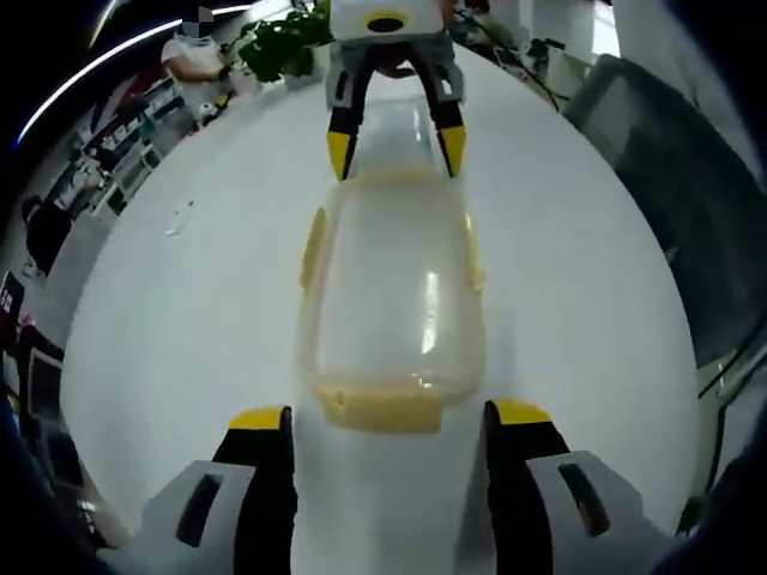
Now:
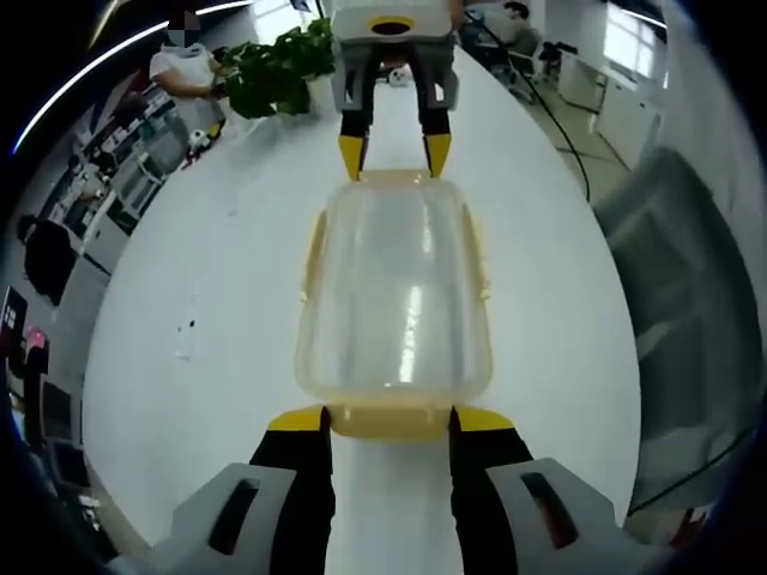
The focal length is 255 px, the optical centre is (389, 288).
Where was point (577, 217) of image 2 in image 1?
[545, 115]
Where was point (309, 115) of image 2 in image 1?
[313, 78]
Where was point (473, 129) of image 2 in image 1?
hidden
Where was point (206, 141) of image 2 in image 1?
[214, 110]
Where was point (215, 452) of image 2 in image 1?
[177, 304]
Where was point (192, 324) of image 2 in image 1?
[190, 206]
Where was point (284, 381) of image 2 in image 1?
[274, 207]
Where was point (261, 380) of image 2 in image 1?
[250, 213]
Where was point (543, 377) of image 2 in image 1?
[537, 185]
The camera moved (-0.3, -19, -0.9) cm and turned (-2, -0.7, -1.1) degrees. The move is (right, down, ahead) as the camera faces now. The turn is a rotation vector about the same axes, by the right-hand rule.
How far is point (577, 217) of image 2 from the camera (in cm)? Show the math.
Match in image 1: (545, 115)
Lens distortion: too large to triangulate
Depth ~ 28.5 cm
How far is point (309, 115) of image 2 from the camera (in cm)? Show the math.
Match in image 1: (313, 78)
Lens distortion: too large to triangulate
Depth ~ 51.4 cm
